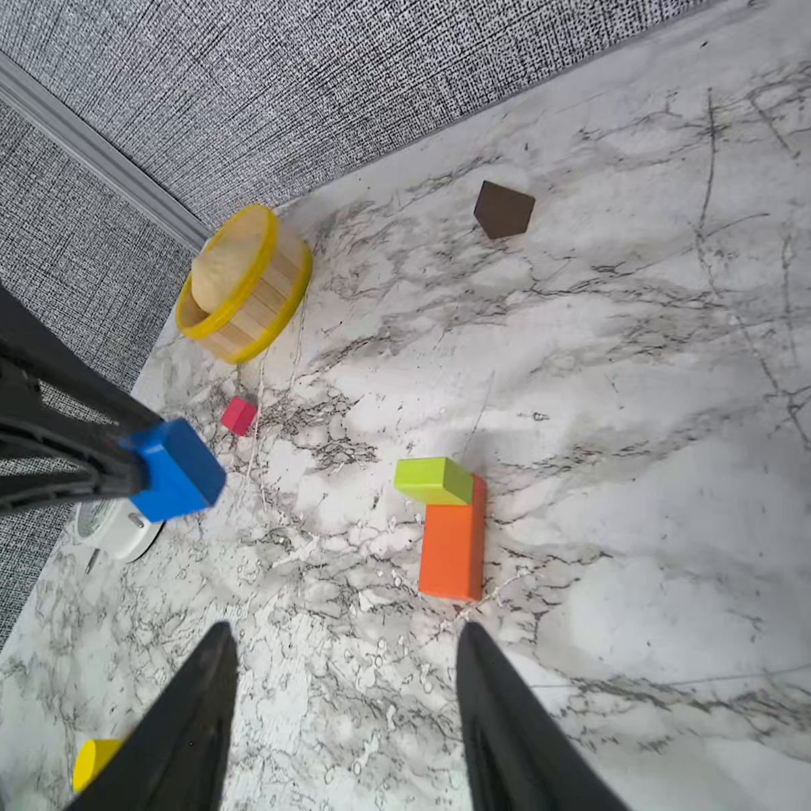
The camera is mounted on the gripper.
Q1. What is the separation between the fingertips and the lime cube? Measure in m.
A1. 0.139 m

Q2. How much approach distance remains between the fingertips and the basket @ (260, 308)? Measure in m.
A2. 0.390 m

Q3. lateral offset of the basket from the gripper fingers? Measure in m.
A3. Left by 0.084 m

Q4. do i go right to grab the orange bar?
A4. Yes

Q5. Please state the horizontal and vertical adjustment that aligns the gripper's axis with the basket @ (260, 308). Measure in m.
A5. Left by 0.084 m and down by 0.052 m

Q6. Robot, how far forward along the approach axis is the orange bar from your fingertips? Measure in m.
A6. 0.117 m

